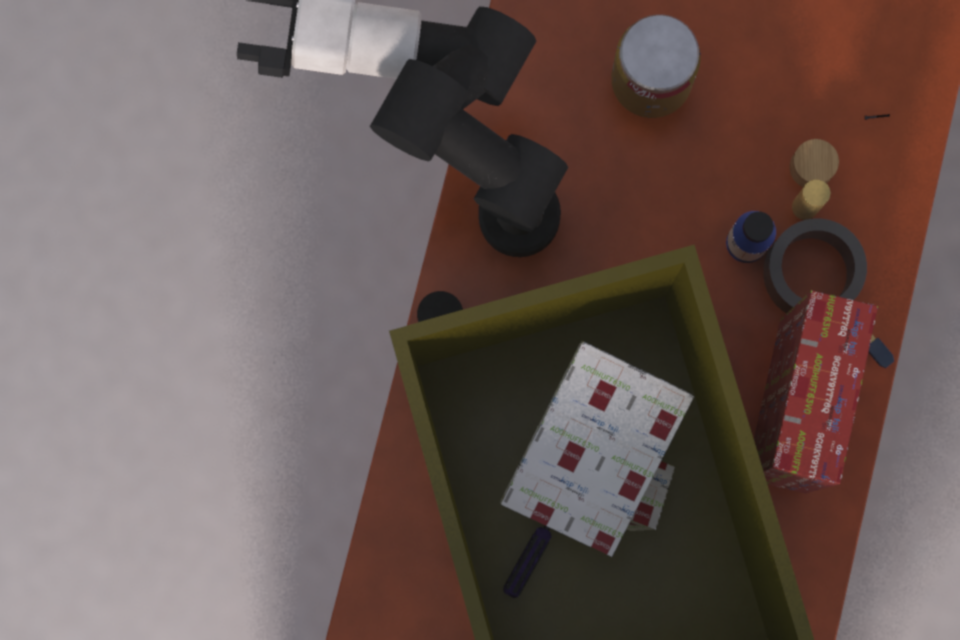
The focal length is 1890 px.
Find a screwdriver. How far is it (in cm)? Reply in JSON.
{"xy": [527, 562], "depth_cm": 194.7}
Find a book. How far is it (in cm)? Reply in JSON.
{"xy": [596, 448], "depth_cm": 185.1}
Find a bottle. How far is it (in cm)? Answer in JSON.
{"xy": [751, 236], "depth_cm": 191.1}
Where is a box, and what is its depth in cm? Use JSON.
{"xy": [813, 391], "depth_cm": 178.2}
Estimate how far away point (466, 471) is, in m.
1.978
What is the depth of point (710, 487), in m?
1.973
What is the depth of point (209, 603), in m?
2.594
